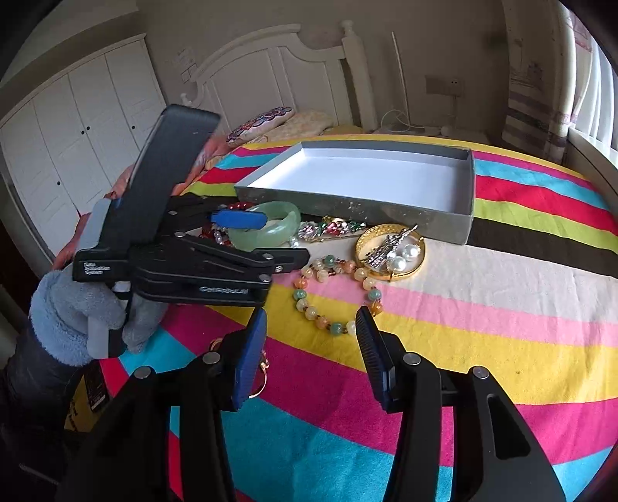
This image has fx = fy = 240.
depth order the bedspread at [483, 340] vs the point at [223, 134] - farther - the point at [223, 134]
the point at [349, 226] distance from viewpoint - 8.9 inches
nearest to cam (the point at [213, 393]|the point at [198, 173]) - the point at [213, 393]
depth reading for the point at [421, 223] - 7.4 inches
